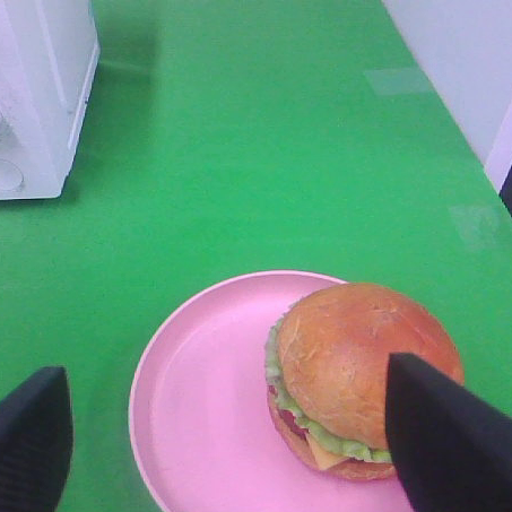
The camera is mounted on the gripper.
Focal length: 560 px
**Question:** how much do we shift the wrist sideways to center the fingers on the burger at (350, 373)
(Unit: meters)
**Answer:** right 0.073 m

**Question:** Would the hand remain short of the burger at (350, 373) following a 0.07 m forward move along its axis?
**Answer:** yep

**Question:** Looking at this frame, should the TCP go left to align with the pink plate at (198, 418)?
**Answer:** yep

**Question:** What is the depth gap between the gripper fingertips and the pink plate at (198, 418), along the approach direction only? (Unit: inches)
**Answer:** 8.7 in

